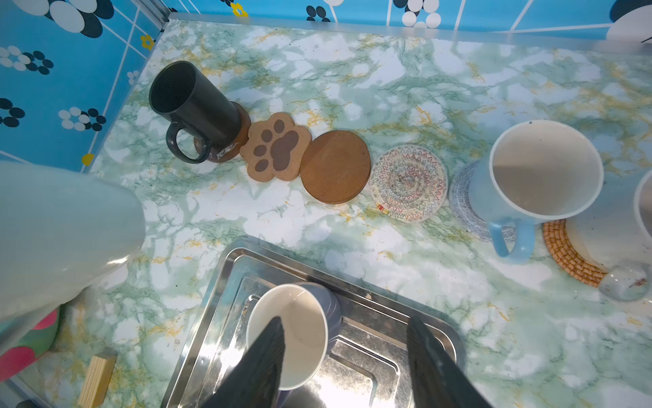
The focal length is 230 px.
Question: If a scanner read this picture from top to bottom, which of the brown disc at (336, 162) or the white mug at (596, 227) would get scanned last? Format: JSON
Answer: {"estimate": "the white mug"}

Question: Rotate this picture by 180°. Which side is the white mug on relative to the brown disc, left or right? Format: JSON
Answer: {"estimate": "left"}

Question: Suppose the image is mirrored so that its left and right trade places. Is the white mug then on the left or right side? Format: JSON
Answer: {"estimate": "left"}

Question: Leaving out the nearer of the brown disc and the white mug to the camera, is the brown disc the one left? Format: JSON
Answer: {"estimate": "yes"}

